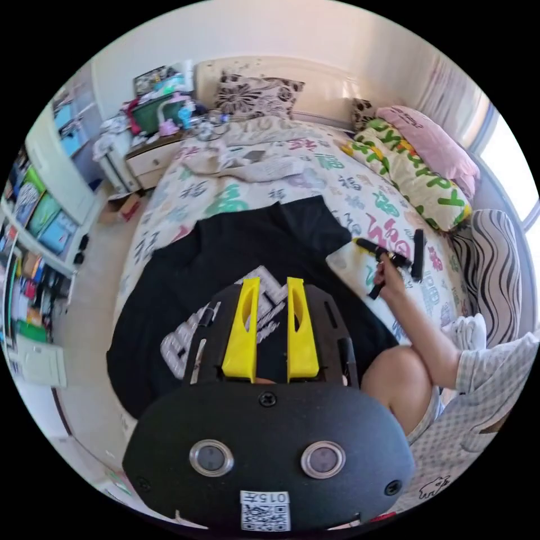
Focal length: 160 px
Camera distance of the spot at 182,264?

roughly 43.8 centimeters

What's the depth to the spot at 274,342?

roughly 37.2 centimeters

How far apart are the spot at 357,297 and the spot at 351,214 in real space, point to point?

roughly 35.7 centimeters

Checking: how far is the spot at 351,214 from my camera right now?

roughly 57.1 centimeters

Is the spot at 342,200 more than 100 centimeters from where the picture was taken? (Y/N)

N

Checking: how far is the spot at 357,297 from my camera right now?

roughly 41.5 centimeters

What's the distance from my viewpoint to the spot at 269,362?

roughly 35.3 centimeters

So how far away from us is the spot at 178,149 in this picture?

roughly 86.2 centimeters

